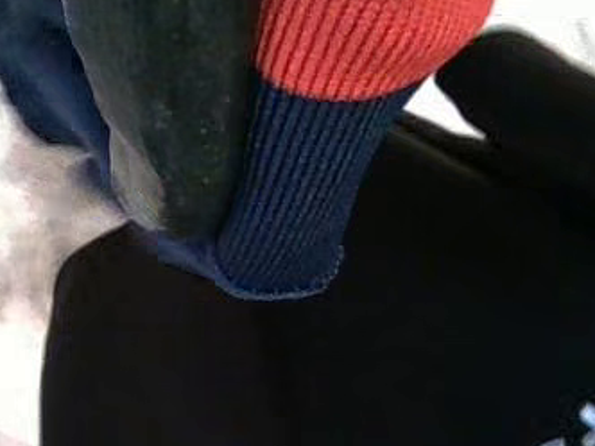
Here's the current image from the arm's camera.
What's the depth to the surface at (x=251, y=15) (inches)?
around 2.5 in
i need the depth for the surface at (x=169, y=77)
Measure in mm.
around 62 mm
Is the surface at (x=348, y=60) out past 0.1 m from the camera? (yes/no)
no
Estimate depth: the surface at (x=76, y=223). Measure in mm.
around 703 mm
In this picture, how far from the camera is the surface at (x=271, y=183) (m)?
around 0.072 m
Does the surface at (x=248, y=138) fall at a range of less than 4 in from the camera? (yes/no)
yes
